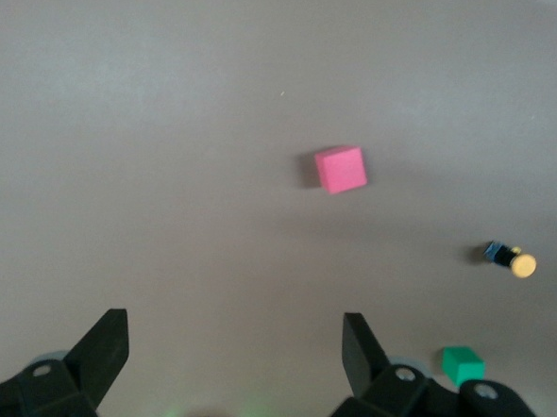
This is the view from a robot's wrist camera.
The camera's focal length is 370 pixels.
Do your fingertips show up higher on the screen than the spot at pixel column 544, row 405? Yes.
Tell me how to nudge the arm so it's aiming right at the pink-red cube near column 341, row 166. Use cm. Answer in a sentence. I'd say 13.7 centimetres right and 7.0 centimetres up.
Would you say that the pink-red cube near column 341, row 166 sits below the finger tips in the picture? No.
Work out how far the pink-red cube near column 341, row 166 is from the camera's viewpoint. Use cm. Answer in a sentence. Its depth is about 56.4 centimetres.
